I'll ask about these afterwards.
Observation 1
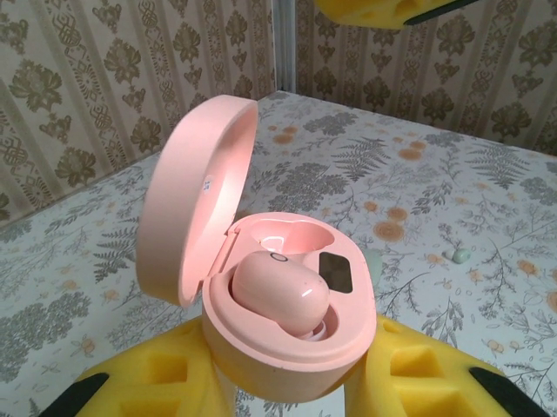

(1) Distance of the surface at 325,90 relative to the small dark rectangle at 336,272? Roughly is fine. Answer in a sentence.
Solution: The 3D distance between the small dark rectangle at 336,272 and the surface at 325,90 comes to 86 centimeters.
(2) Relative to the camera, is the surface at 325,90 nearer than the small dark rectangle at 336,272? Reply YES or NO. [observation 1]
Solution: NO
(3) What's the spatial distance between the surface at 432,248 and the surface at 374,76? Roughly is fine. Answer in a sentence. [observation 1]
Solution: The direct distance between the surface at 432,248 and the surface at 374,76 works out to 50 centimeters.
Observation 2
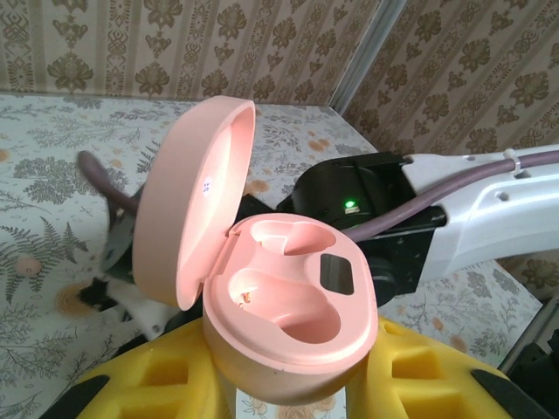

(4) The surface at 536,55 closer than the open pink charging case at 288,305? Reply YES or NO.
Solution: NO
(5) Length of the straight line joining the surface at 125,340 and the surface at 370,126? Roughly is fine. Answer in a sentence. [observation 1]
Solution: Measured point to point, the surface at 125,340 and the surface at 370,126 are 58 centimeters apart.
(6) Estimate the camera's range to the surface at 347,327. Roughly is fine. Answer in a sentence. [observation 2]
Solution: The depth of the surface at 347,327 is 7 centimeters.
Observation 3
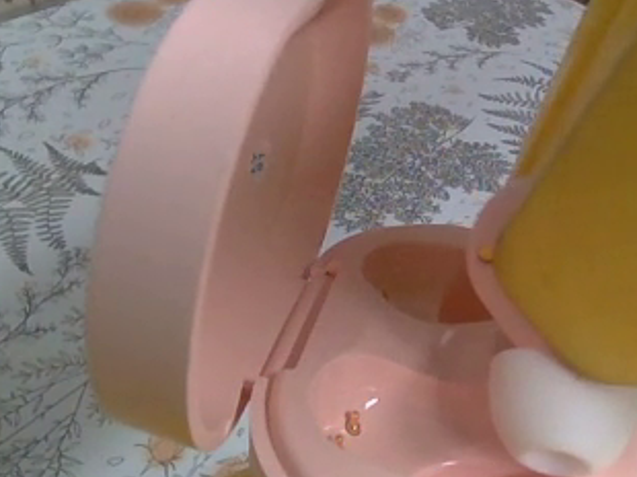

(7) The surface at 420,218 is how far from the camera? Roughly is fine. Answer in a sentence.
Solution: The surface at 420,218 appears at a camera distance of 49 centimeters.
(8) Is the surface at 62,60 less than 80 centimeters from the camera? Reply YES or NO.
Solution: YES
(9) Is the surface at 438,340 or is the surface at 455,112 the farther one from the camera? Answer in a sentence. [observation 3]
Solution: Between the surface at 438,340 and the surface at 455,112, the object deeper in the scene is the surface at 455,112.
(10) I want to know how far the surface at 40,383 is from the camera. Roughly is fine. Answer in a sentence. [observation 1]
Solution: The z-distance from the camera to the surface at 40,383 is 31 centimeters.
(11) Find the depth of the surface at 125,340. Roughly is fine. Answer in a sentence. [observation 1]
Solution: The depth of the surface at 125,340 is 34 centimeters.
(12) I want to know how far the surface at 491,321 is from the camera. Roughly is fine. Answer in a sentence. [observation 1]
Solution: From the lens, the surface at 491,321 is about 35 centimeters away.
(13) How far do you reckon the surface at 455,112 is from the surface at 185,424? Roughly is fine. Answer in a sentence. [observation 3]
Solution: distance from the surface at 455,112 to the surface at 185,424 is roughly 53 centimeters
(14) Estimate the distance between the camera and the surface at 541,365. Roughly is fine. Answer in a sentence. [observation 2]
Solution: The surface at 541,365 has a depth from the camera of 48 centimeters.
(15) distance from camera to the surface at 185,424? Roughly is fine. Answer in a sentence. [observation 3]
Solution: Along the camera's viewing axis, the surface at 185,424 is 7 centimeters out.
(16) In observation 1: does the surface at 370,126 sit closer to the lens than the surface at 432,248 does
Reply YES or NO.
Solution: NO
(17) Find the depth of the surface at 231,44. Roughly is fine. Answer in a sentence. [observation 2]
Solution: The depth of the surface at 231,44 is 72 centimeters.
